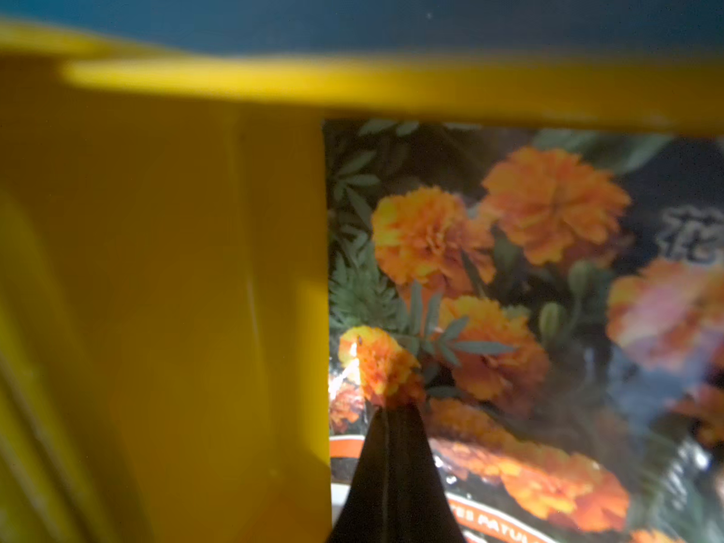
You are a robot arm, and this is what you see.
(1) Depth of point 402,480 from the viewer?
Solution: 6.8 cm
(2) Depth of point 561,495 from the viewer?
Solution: 7.9 cm
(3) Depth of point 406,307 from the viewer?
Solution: 7.9 cm
